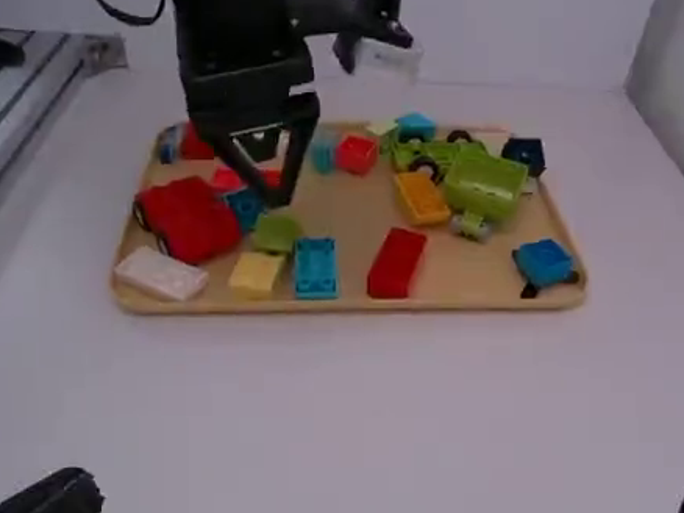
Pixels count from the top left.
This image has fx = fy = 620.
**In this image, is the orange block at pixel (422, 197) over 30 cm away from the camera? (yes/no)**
Yes.

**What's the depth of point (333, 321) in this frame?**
46.2 cm.

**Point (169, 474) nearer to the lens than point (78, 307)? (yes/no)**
Yes.

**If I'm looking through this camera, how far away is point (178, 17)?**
31.9 cm.

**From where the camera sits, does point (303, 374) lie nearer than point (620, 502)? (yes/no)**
No.

